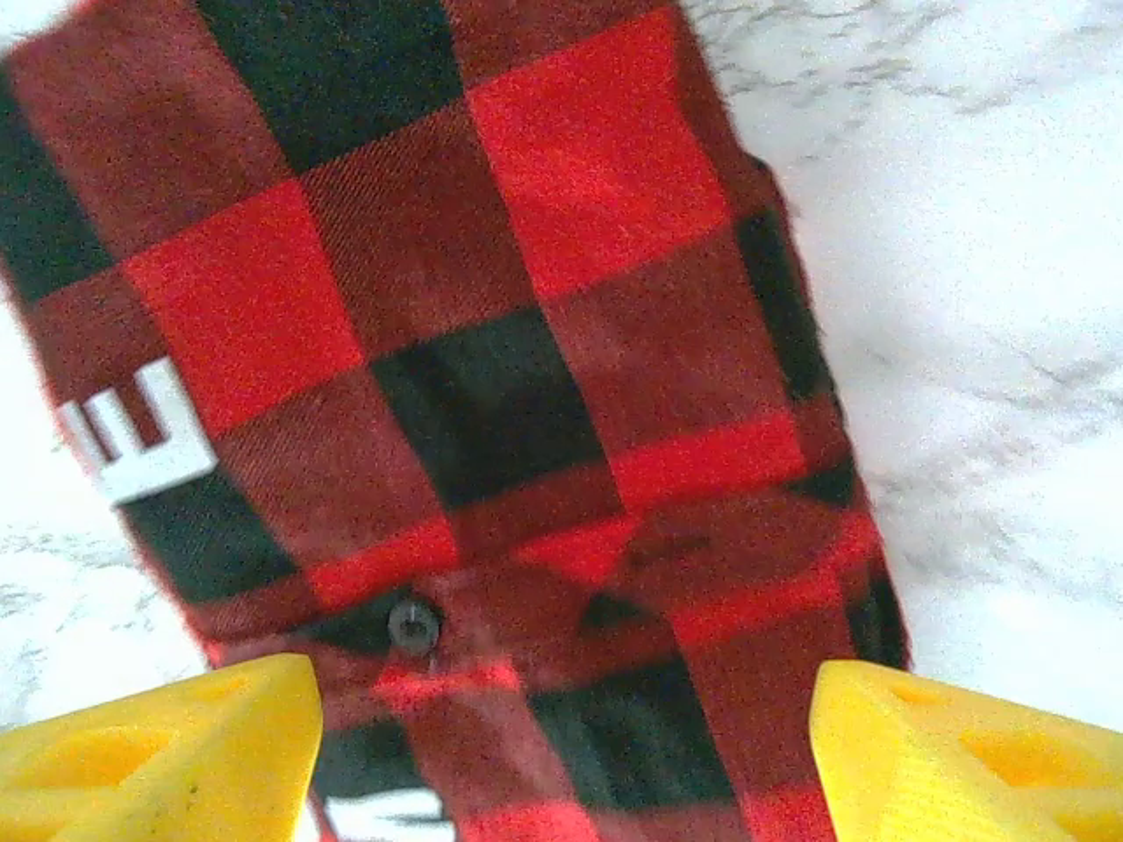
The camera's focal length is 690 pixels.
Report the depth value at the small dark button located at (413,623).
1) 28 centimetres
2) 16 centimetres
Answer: 2
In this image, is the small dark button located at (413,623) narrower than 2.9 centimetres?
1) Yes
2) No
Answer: 1
